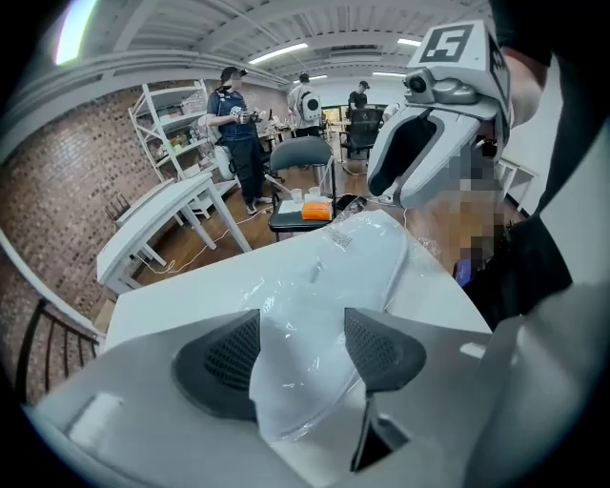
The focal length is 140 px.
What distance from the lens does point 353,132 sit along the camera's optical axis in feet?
5.451

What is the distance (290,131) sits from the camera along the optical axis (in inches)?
92.54

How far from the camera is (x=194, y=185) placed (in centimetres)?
62.6

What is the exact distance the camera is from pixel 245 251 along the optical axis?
3.750ft

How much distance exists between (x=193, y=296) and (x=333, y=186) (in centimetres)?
93.1

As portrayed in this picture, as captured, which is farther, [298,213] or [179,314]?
[298,213]

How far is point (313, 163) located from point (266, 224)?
0.860 metres

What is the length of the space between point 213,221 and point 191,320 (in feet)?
6.464

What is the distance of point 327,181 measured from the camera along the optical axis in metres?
1.911

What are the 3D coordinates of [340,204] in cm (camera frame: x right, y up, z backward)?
(29.5, 30.6, -115.2)

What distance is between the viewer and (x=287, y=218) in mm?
839

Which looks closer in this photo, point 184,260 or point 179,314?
point 179,314

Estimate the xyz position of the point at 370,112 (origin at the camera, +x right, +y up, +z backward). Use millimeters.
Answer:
(886, 1746, -1472)

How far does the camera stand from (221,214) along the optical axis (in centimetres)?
88.8

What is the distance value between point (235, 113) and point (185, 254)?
1.556 m

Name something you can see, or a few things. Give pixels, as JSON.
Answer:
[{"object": "white slipper", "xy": [328, 285]}]

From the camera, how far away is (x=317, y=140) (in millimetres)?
769
